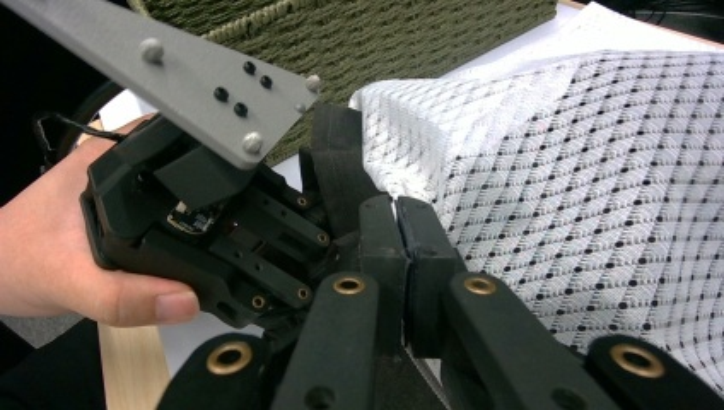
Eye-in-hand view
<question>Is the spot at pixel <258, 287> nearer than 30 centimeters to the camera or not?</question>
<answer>Yes.</answer>
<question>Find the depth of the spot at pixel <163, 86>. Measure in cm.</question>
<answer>It's about 9.6 centimeters away.</answer>
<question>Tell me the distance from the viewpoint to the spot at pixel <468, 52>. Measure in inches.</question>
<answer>Its depth is about 14.4 inches.</answer>
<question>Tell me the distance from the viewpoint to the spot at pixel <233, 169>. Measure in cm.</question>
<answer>Roughly 12.0 centimeters.</answer>
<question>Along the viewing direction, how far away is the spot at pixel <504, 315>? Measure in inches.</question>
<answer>Estimated at 2.4 inches.</answer>
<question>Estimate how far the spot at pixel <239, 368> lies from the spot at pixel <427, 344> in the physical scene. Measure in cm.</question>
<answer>Around 4.0 centimeters.</answer>
